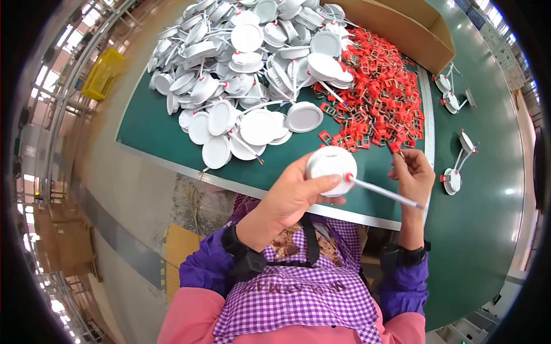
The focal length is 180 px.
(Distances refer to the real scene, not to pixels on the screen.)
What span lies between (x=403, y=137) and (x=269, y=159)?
0.300 m

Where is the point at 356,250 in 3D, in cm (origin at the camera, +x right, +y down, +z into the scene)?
(20.4, 21.5, 39.8)

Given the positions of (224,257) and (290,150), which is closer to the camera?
(224,257)

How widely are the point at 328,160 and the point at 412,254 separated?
0.800 feet

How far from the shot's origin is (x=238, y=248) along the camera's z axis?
245mm

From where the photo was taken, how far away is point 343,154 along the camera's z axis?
0.712ft

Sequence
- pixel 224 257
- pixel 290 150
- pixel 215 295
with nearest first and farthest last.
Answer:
pixel 215 295
pixel 224 257
pixel 290 150

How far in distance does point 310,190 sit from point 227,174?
20.9 cm

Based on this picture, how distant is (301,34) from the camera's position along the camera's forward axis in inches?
12.90

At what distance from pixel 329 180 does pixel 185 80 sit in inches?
15.29

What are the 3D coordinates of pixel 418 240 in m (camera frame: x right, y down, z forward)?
(0.242, 0.124, 0.215)

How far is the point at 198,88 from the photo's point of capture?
0.316m

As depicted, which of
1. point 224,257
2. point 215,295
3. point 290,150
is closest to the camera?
point 215,295

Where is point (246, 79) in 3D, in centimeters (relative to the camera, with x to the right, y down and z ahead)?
(-6.6, -18.0, 31.7)

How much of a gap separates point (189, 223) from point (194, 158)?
100.4 cm

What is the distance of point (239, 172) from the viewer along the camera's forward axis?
0.355 metres

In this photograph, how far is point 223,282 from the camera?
252 mm

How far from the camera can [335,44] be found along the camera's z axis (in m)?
0.285

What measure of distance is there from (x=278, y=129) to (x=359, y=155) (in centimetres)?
17.5

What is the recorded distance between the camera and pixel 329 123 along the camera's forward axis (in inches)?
13.98

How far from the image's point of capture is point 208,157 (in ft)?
1.138

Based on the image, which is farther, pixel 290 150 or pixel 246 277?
pixel 290 150
